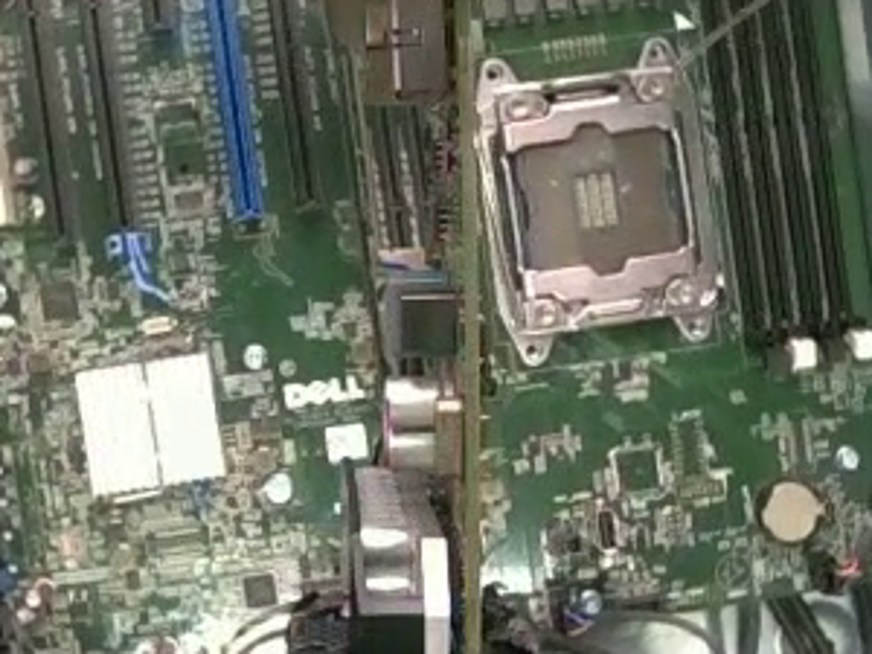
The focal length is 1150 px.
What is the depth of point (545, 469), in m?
0.387
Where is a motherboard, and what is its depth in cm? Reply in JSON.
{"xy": [170, 187], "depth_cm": 38.1}
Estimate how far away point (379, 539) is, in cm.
13.7
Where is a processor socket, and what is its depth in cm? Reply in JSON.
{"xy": [597, 184], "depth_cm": 38.3}
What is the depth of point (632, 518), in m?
0.389
